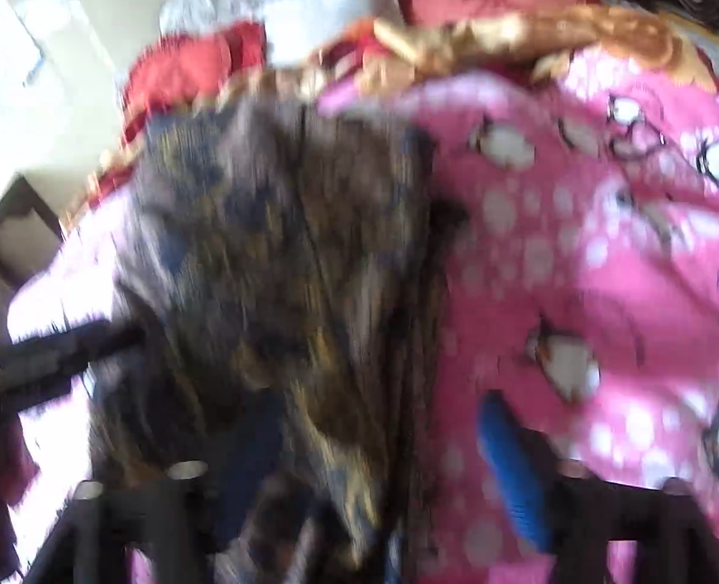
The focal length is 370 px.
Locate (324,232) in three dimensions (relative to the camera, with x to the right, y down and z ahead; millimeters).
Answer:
(-15, -25, 154)

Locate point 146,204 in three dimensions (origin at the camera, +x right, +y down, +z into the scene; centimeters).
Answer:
(-13.4, -5.5, 19.9)

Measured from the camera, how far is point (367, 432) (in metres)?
0.117

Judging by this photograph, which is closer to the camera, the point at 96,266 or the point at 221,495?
the point at 221,495

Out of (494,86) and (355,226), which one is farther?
(494,86)

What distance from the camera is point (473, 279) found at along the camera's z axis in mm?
186

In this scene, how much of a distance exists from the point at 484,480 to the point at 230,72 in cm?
74.0

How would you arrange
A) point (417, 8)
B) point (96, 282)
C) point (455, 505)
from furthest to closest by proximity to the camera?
point (417, 8)
point (96, 282)
point (455, 505)

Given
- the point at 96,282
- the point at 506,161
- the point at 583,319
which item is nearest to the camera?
the point at 583,319

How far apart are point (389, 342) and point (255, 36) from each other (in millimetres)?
722

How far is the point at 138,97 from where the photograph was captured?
68.5 centimetres

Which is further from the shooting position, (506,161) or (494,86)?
(494,86)

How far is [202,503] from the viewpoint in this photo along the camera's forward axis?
6.5cm

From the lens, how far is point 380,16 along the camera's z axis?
22.26 inches

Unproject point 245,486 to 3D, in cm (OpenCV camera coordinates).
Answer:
(-2.8, 4.6, 7.6)

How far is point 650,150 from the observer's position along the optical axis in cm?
22.9

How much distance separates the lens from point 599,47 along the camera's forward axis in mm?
259

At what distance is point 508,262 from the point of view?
18.6cm

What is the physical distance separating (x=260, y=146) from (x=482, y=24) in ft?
1.073

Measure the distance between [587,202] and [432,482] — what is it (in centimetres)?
16.7

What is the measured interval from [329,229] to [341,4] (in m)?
0.656

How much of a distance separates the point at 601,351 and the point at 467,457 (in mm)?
79

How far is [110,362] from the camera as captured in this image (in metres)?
0.163
